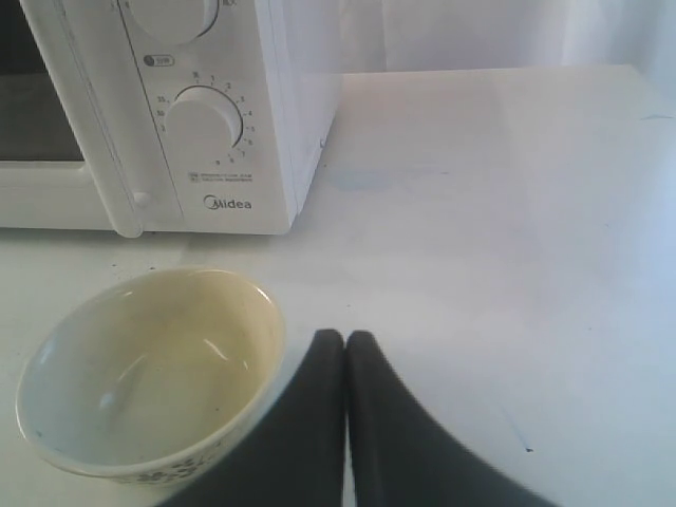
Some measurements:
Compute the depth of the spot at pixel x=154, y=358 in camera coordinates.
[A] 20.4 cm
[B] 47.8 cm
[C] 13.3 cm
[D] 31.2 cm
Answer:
[D]
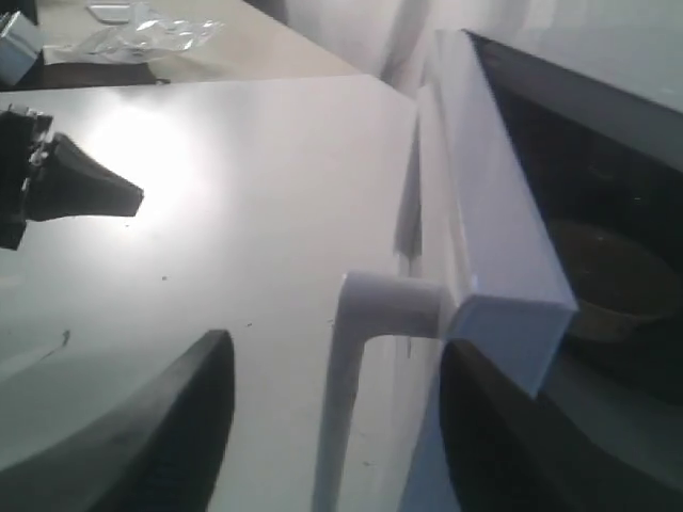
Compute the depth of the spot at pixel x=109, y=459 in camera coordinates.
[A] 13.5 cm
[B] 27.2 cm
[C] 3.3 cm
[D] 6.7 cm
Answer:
[D]
